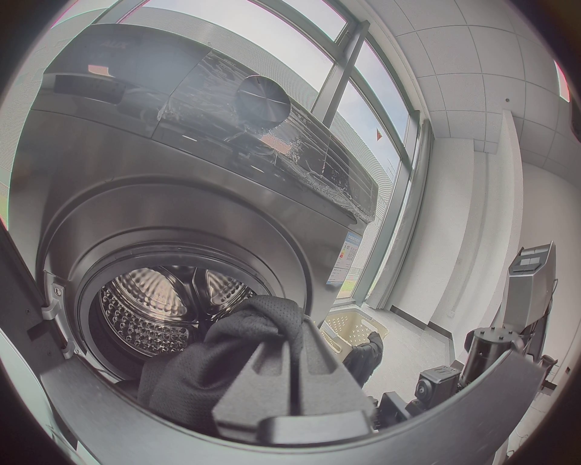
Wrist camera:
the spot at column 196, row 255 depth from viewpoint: 15 cm
